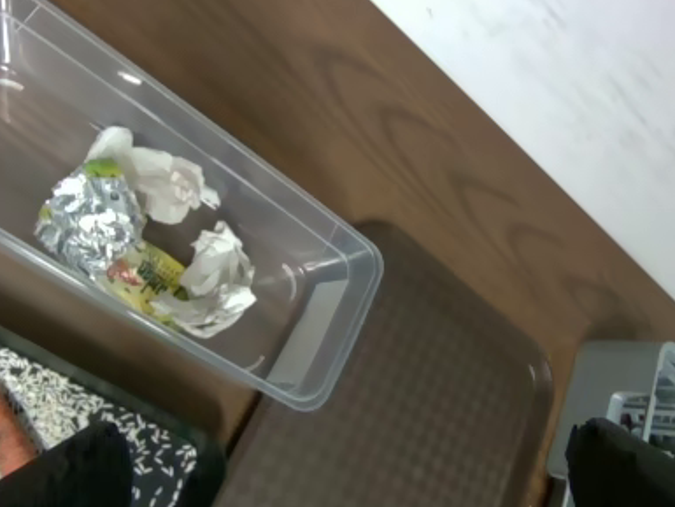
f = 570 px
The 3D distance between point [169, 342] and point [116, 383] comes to 4.6 cm.
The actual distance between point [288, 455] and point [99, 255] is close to 21.7 cm.
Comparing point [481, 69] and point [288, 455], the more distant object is point [481, 69].
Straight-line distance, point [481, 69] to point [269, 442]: 43.7 cm.
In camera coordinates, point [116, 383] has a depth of 40.9 cm.
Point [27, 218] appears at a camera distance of 39.9 cm.
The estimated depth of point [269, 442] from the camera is 45.9 cm.
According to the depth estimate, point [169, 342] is 43.2 cm from the camera.
